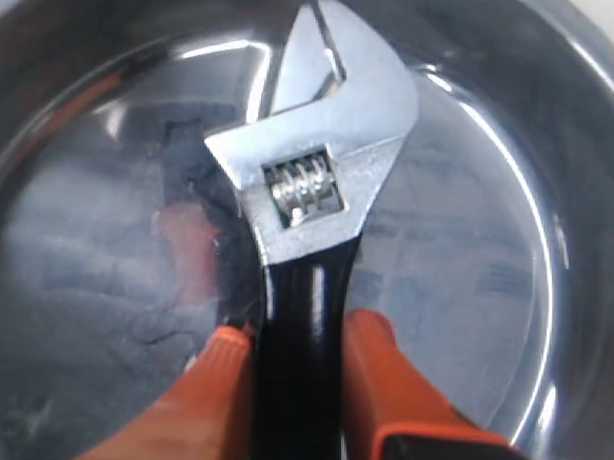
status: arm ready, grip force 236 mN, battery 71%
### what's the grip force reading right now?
the grip force is 236 mN.

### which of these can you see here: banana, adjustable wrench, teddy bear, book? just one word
wrench

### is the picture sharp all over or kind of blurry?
it's kind of blurry, especially toward the edges.

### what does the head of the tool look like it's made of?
it looks like shiny silver metal.

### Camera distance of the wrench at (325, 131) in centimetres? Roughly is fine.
About 11 cm.

